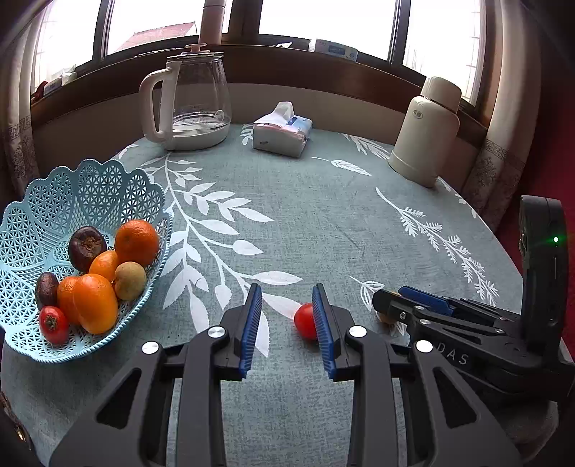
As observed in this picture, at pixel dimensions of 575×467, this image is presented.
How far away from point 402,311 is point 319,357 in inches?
2.71

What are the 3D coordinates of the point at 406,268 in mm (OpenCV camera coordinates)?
(136, 37, 221)

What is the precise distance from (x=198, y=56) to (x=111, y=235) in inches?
12.50

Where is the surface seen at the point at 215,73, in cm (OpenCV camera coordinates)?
(-12.8, -29.3, 30.7)

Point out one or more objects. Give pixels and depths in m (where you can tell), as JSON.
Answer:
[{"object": "cream thermos", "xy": [427, 133], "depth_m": 0.345}, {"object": "light blue lattice basket", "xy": [43, 200]}, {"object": "tissue pack", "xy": [282, 131], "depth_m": 0.357}, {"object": "glass kettle", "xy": [193, 103]}, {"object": "red tomato", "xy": [305, 320], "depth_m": 0.148}, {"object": "teal leaf-print cloth", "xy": [305, 215], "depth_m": 0.262}]

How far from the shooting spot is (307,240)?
0.23m

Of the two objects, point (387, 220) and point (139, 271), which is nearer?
point (139, 271)

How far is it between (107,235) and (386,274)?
0.30 m

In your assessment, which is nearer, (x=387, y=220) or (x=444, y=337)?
(x=444, y=337)

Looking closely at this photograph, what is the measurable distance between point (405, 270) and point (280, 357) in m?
0.17

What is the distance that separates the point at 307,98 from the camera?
0.53 m

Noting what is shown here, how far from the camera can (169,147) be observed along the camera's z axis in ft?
1.16

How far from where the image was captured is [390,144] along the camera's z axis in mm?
635

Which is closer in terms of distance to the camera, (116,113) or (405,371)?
(405,371)

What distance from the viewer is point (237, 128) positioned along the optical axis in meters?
0.47

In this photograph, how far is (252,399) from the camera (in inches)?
4.45

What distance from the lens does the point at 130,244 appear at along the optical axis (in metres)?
0.14

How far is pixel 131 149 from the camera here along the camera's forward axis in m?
0.34
